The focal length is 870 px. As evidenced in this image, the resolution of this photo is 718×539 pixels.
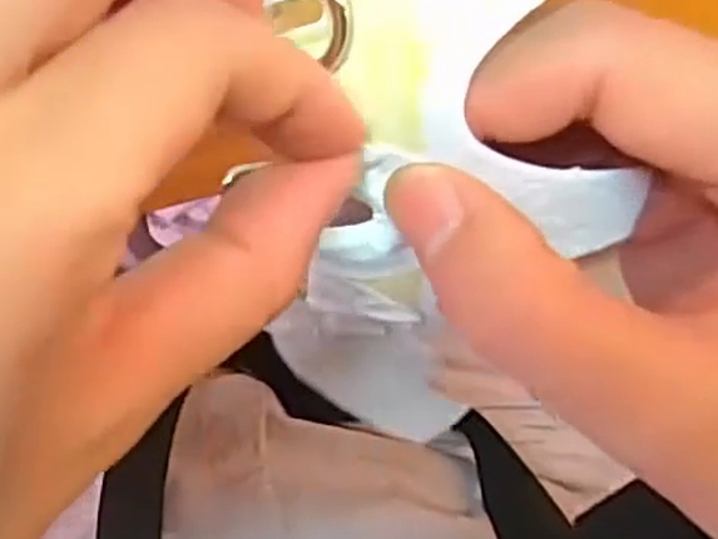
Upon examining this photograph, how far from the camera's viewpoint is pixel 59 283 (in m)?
0.092

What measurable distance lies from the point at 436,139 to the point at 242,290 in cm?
3.9

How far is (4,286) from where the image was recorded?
8.8cm

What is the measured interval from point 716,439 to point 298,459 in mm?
239

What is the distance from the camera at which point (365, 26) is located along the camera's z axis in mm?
136

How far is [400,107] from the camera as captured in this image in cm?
14.0

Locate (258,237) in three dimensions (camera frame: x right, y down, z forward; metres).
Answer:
(-0.015, -0.005, 0.131)

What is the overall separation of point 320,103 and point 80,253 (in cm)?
5.0

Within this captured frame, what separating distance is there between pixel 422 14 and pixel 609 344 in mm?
56

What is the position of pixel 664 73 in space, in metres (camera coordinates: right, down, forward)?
(0.042, -0.028, 0.131)

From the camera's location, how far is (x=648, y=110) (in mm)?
134

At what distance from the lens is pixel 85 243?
92 millimetres

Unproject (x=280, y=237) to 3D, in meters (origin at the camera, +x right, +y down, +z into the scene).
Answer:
(-0.012, -0.005, 0.133)

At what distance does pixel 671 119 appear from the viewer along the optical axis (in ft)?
0.439

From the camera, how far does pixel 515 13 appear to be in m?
0.132

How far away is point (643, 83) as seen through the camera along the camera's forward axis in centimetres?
13.2
